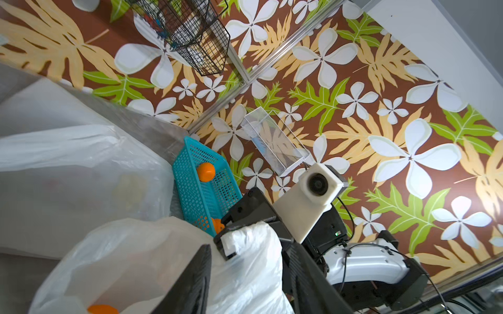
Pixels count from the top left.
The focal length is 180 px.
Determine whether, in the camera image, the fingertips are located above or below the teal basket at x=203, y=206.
below
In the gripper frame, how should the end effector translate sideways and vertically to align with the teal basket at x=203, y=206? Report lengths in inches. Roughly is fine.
5in to the left / 9in down
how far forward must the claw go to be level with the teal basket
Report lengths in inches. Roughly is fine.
11in
